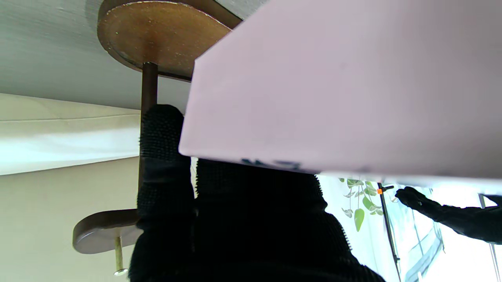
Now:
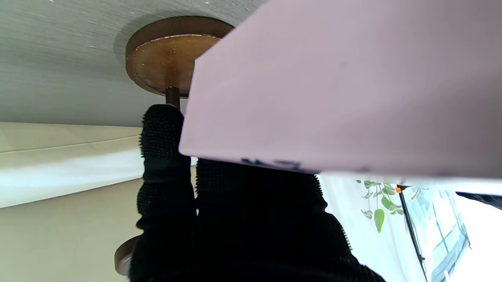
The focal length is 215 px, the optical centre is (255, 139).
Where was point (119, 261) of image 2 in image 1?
[77, 236]
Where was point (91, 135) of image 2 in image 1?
[66, 111]
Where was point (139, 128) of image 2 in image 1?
[119, 109]
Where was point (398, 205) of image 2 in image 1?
[378, 206]
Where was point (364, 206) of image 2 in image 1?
[345, 204]
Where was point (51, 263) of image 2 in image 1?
[13, 242]
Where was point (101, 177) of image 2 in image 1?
[74, 156]
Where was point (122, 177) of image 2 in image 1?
[97, 157]
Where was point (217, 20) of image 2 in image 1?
out of view
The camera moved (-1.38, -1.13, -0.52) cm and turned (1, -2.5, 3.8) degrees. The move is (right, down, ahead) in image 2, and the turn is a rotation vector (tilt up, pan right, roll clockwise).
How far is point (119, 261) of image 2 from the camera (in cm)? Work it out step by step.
Match in image 1: (77, 236)
Lens distortion: small
Without the rotation = (77, 236) rotated by (-1, 2.5, -3.8) degrees = (98, 248)
Parallax in x = 98 - 119 = -21 px
Pixels from centre = 98 - 255 = -157 px
Depth = (focal length × move right - pixels from centre × move ahead) / parallax = (215 × (-1.38) - (-157) × (-0.52)) / (-21) = (-296.7 - 81.64) / (-21) = -378.34 / (-21) = 18.0 cm
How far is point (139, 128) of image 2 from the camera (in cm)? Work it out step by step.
Match in image 1: (119, 109)
Lens distortion: small
Without the rotation = (119, 109) rotated by (-1, 2.5, -3.8) degrees = (131, 122)
Parallax in x = 131 - 139 = -8 px, too small to triangulate
Depth by eye ≈ 40.0 cm
